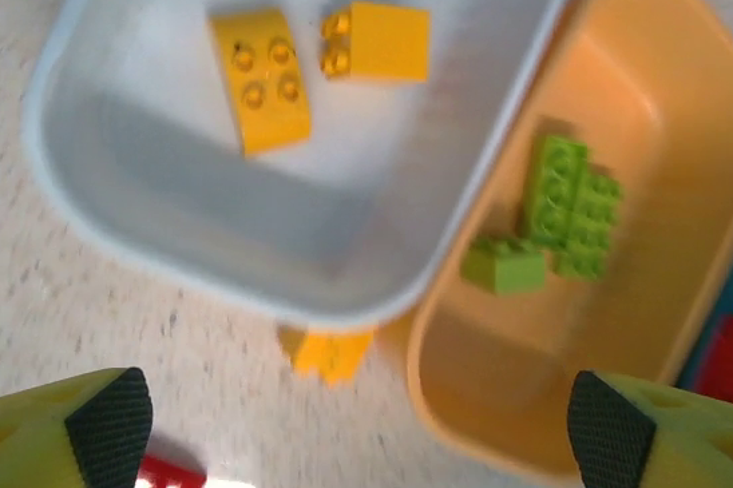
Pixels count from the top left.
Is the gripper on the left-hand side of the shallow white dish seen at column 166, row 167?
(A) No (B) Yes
(A)
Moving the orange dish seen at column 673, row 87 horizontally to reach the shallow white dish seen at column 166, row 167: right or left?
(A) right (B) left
(B)
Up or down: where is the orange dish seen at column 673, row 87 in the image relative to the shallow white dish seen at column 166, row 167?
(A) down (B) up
(B)
